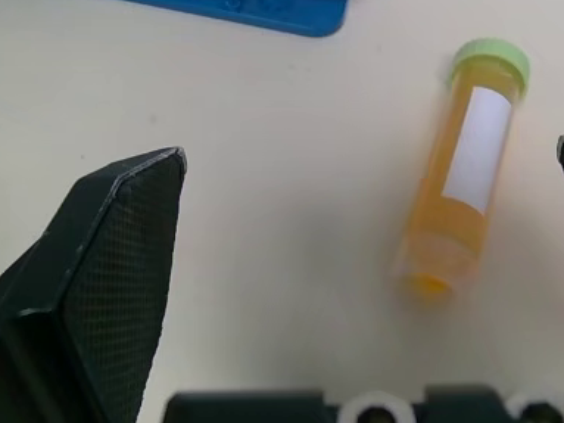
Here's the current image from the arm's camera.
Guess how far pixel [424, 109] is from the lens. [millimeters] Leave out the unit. 248
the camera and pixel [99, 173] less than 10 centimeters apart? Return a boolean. True
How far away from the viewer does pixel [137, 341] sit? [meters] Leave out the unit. 0.082
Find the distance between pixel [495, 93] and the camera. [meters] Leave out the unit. 0.223
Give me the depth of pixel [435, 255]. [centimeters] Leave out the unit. 19.3
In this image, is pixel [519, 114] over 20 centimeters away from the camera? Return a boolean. True
